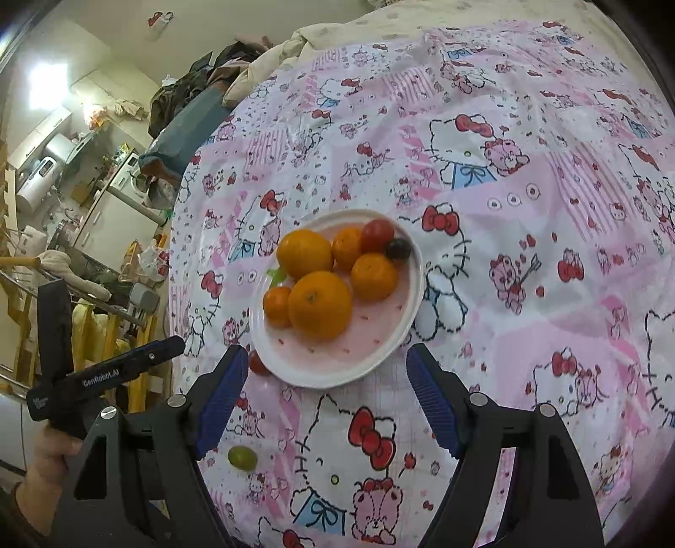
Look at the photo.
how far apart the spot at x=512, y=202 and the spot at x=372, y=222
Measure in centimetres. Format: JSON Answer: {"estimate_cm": 14.2}
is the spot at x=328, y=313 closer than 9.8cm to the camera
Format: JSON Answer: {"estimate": false}
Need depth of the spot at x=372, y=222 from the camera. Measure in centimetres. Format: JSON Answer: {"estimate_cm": 24.1}
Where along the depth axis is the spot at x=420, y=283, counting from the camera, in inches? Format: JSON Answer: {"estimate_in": 8.1}
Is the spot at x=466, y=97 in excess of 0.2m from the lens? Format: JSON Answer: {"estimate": true}
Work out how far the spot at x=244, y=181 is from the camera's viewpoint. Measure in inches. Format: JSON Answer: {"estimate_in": 18.3}
